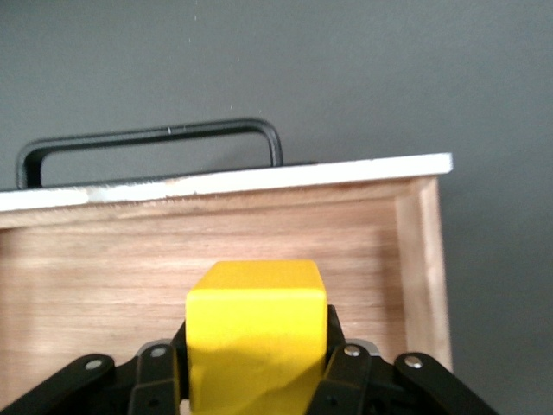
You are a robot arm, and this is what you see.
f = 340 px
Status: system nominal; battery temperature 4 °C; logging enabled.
**How far into the scene is the point at 195,184, counting from the camera? Report lengths in centimeters. Format: JSON**
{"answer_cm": 16.6}

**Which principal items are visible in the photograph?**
The visible items are an open drawer with a black handle, a yellow block and parts of a black gripper, against a grey background.

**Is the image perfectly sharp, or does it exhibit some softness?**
The image exhibits some softness and is not perfectly sharp.

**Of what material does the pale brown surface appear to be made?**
The pale brown surface appears to be made of wood.

**Please compare the point at 98,201 and the point at 183,287 and say which is nearer to the camera. Format: JSON**
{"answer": "point at 98,201"}

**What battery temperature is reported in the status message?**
The reported battery temperature is 4 °C.

**What's the camera depth reading for the small yellow cube at 257,337? Report lengths in centimeters. Format: JSON**
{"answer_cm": 11.2}

